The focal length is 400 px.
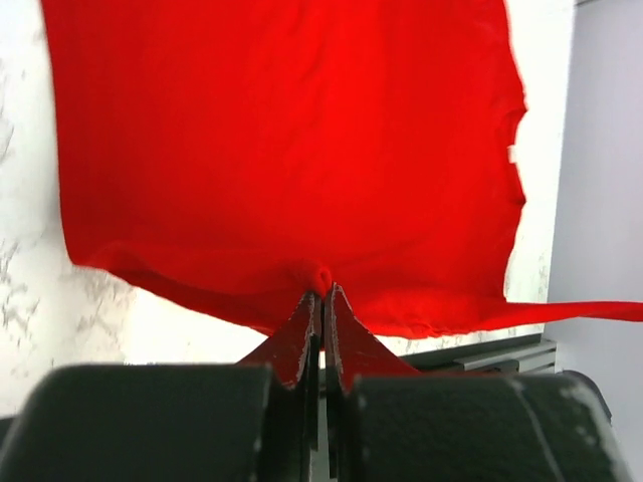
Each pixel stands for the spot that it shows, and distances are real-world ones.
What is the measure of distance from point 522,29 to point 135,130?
621 millimetres

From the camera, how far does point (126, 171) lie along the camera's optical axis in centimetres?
24.5

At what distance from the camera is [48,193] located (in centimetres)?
22.0

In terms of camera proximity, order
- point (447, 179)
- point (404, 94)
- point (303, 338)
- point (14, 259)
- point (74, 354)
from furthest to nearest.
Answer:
point (447, 179) → point (404, 94) → point (74, 354) → point (14, 259) → point (303, 338)

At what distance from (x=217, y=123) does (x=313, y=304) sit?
8.25 inches

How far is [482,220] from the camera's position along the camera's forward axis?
1.818 feet

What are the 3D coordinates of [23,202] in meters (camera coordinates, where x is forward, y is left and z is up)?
(0.213, 0.166, 0.022)

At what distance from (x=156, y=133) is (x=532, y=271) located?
26.20 inches

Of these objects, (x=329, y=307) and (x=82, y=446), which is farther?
(x=329, y=307)

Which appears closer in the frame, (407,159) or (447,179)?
(407,159)

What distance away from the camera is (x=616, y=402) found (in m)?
0.71

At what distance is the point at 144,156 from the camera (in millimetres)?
252

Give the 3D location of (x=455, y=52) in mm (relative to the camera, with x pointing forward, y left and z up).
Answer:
(478, -157, 232)

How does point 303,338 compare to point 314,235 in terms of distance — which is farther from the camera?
point 314,235

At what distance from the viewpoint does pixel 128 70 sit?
0.24 meters

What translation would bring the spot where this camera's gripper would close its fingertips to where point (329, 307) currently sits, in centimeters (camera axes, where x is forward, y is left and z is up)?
(-3.3, -0.2, -0.1)

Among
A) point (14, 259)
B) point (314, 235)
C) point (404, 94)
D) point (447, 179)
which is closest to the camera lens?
point (14, 259)

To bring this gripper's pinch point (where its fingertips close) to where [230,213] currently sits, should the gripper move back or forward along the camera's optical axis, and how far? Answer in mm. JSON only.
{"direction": "forward", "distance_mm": 144}

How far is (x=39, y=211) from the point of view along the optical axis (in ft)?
0.71

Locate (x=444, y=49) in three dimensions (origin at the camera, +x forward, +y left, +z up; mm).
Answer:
(462, -139, 228)

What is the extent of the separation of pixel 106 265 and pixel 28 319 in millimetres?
49

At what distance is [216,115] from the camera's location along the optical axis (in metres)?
0.28

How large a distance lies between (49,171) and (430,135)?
37.2 cm

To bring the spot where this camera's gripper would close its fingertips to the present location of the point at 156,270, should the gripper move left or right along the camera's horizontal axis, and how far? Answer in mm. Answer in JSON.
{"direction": "left", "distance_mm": 102}

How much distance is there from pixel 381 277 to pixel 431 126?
7.39 inches

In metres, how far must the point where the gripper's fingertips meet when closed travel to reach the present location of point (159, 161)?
0.17

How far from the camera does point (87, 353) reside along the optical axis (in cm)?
23.9
